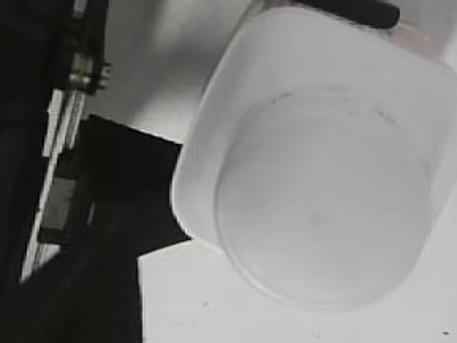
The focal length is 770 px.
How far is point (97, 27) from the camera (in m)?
0.17
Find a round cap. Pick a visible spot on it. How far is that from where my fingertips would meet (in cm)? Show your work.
Where the fingertips would meet: at (323, 268), depth ≈ 12.1 cm
Round cap: at (323, 199), depth ≈ 13.5 cm
Forward = object depth - fingertip depth = 13.5 - 12.1 = 1.4 cm
Right of the fingertips ≈ 0.0 cm
Down from the fingertips ≈ -0.9 cm
Straight-line distance = √(forward² + right² + down²) = √(1.4² + 0.0² + (-0.9)²) = 1.7 cm
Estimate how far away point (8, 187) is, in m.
0.17
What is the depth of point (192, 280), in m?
0.28
